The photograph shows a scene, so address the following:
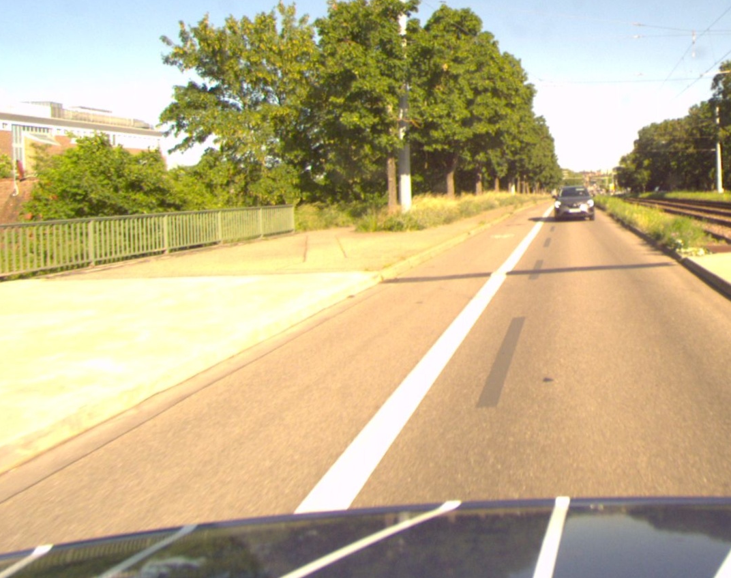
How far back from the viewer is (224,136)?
2704 cm

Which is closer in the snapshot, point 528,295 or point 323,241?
point 528,295

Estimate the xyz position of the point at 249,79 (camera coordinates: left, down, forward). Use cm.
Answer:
(460, -891, 2810)

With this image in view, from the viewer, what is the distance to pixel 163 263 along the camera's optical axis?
16120 mm

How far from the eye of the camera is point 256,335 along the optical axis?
787 cm

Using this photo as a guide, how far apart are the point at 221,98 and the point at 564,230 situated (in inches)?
660

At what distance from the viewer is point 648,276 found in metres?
10.2

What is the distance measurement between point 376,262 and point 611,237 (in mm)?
8548

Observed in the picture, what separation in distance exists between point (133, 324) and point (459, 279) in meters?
5.25

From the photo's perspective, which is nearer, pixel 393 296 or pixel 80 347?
pixel 80 347

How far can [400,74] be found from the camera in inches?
906

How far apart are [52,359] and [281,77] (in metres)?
24.9

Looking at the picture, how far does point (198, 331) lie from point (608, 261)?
8.37 m

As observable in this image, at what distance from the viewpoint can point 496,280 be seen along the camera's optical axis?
11083mm

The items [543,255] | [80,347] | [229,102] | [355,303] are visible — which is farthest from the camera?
[229,102]

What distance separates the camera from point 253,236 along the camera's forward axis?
20.5 m

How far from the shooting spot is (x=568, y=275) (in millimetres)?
11281

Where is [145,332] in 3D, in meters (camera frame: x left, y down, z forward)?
(2.33, 0.43, 8.50)

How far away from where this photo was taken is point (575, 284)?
981 centimetres

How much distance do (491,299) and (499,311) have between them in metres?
0.99

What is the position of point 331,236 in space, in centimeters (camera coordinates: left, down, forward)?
(89, -178, 2204)

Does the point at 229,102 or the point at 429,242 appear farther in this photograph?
the point at 229,102

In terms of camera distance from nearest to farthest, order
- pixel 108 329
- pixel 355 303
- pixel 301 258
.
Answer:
1. pixel 108 329
2. pixel 355 303
3. pixel 301 258
